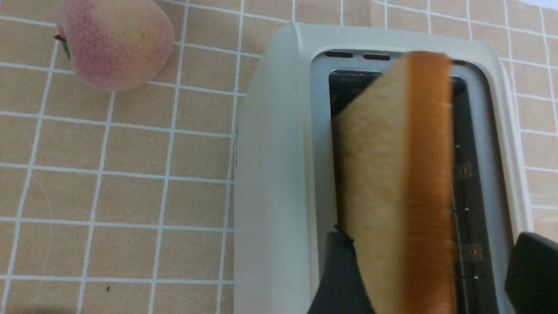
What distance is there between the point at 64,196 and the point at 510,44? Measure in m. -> 0.474 m
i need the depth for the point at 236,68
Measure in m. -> 0.335 m
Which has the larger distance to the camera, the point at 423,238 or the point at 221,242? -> The point at 221,242
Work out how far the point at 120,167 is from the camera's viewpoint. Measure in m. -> 0.294 m
